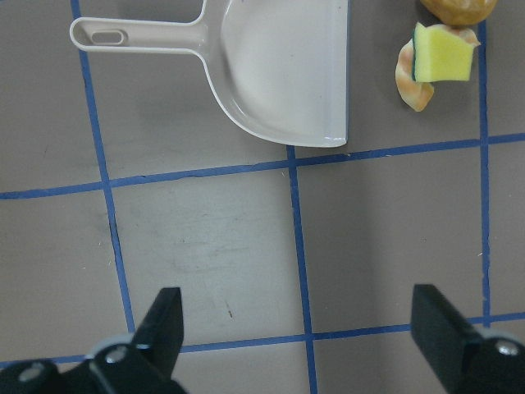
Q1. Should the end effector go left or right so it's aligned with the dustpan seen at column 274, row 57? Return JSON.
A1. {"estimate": "left"}

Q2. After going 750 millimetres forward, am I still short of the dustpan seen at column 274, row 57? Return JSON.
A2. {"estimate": false}

